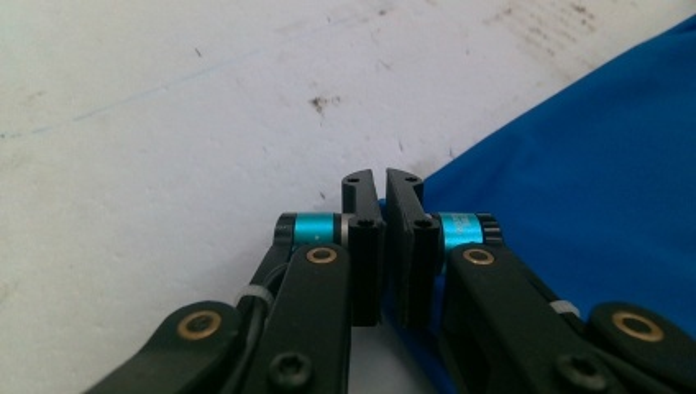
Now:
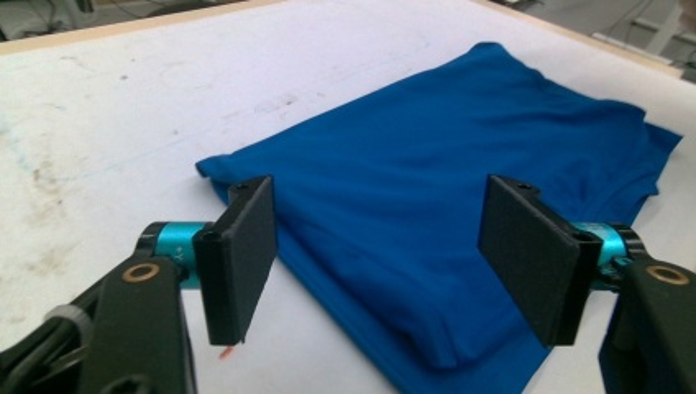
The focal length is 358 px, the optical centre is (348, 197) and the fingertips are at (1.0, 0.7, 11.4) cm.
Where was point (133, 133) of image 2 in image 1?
[126, 51]
